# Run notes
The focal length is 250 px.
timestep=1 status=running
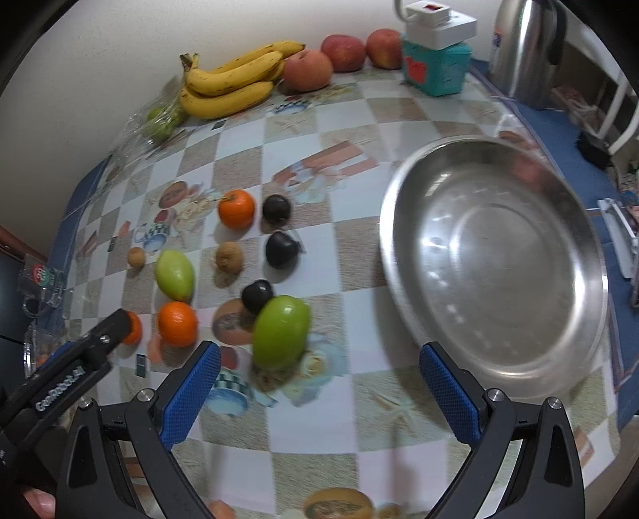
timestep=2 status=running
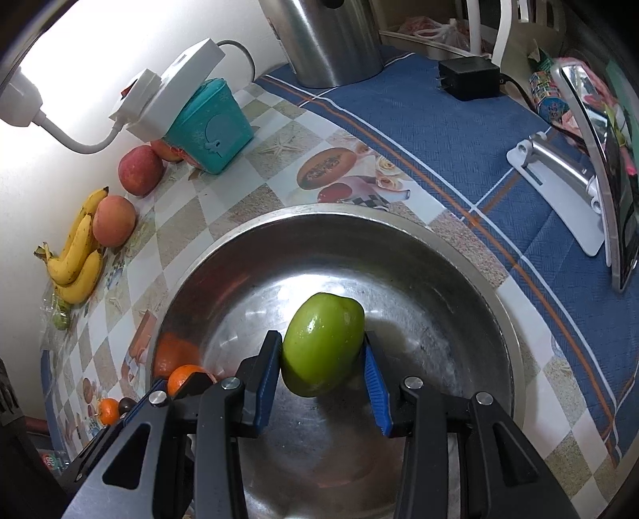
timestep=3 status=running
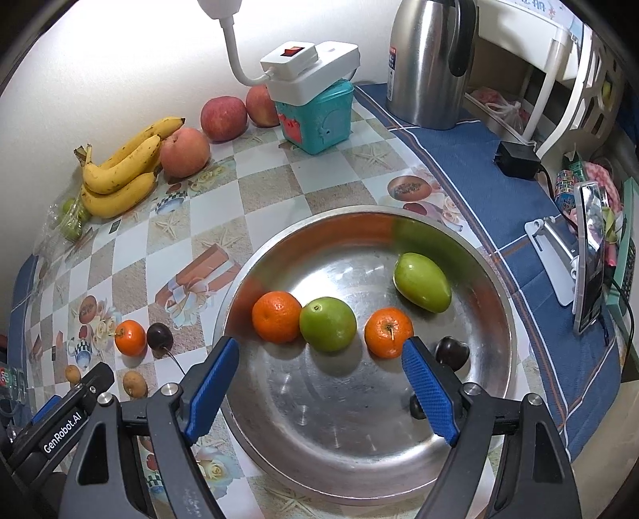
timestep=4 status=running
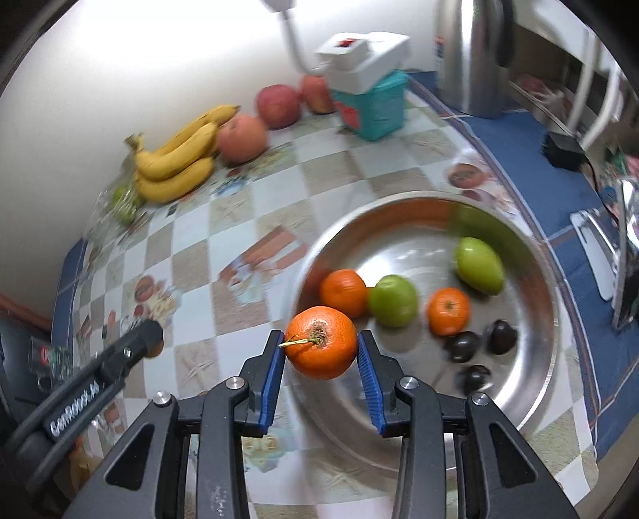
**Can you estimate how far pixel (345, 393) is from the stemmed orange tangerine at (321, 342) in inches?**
Just about 4.0 inches.

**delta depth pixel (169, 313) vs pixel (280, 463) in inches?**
Around 3.5 inches, I think.

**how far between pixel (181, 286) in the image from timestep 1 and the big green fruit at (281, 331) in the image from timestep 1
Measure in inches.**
I get 4.0 inches.

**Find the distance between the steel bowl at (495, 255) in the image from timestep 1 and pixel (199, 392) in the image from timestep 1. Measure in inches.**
My estimate is 8.7 inches.

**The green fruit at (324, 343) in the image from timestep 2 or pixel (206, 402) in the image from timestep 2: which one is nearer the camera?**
It's pixel (206, 402) in the image from timestep 2.

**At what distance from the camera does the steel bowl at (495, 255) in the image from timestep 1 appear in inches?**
It's about 6.4 inches away.

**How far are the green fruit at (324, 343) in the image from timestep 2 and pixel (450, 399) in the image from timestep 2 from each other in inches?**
I'd say 2.2 inches.

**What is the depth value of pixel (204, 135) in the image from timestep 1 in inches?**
It's roughly 11.4 inches from the lens.

